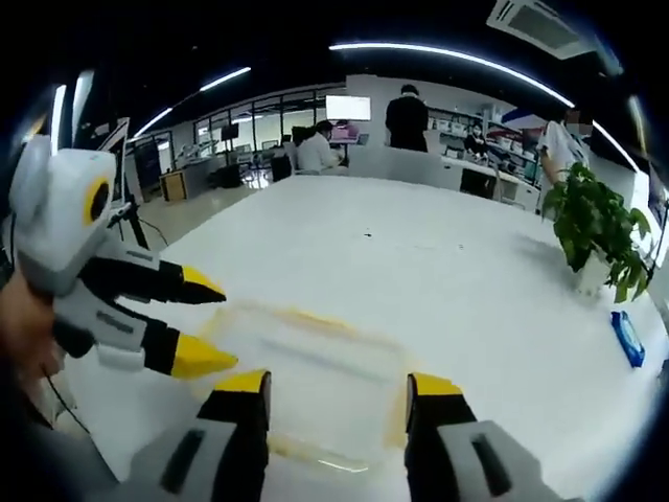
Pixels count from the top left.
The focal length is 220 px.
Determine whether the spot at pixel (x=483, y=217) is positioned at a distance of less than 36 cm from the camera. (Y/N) N
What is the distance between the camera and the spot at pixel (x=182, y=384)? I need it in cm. Its depth is about 18.6 cm.
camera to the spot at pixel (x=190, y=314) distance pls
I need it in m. The depth is 0.279 m.
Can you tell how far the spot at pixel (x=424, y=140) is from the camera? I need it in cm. Approximately 180.0 cm.
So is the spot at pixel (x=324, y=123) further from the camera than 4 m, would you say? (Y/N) N
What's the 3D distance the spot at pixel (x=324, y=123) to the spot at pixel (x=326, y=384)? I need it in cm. Just about 251.8 cm.
